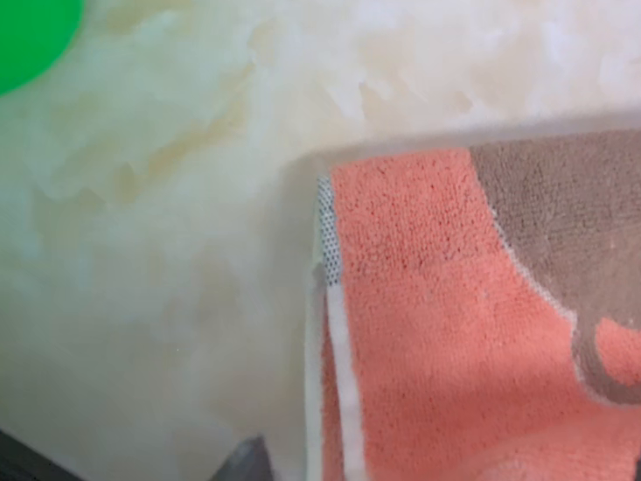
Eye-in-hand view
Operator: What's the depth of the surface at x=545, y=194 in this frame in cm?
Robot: 16.8 centimetres
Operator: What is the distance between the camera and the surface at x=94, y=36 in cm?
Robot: 22.1 centimetres
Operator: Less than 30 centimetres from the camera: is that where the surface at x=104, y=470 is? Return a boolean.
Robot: True
